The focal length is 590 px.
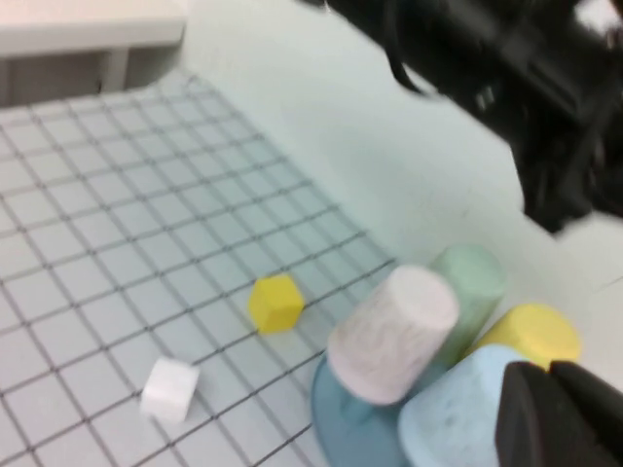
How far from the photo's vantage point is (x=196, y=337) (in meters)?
0.48

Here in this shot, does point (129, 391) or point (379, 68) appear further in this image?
point (379, 68)

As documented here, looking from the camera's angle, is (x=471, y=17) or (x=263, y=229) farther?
(x=263, y=229)

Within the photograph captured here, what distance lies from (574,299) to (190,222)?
1.175 ft

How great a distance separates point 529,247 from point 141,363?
0.35 metres

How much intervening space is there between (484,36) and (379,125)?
13.71 inches

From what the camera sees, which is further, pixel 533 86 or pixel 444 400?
pixel 444 400

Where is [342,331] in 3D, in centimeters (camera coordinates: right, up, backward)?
(2.8, -6.7, -43.2)

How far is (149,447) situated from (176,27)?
0.54m

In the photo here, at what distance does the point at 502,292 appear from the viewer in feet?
1.40

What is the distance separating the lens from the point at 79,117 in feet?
2.05

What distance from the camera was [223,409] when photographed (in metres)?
0.45

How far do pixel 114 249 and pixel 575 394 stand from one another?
0.47 metres

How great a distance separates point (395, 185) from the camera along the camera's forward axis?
60.7 cm

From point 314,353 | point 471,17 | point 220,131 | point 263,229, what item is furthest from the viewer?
point 220,131

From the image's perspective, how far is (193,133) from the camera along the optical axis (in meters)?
0.67

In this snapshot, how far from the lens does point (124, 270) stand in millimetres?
505

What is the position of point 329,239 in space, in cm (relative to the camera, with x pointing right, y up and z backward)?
(2.7, 0.1, -61.8)

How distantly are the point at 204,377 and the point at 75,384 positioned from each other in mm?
93

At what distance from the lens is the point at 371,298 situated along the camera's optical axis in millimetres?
406

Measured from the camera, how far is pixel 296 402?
1.540ft

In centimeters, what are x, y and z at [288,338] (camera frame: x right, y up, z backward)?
(-1.4, -8.5, -51.1)

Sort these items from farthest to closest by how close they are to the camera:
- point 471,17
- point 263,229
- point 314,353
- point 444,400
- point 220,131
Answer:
point 220,131, point 263,229, point 314,353, point 444,400, point 471,17
